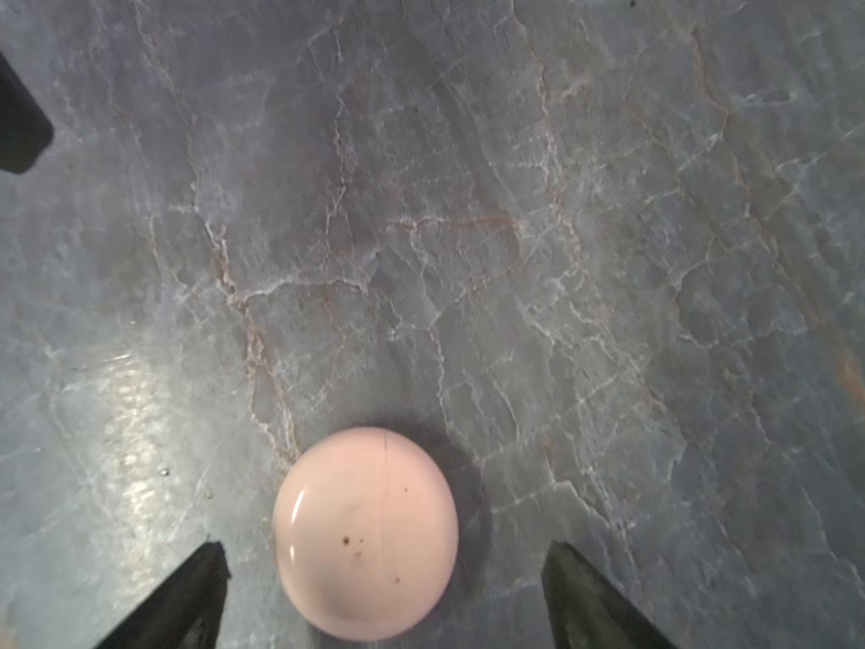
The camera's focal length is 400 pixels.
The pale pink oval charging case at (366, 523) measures 4.7 centimetres across.
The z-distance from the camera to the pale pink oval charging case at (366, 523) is 9.9 centimetres.
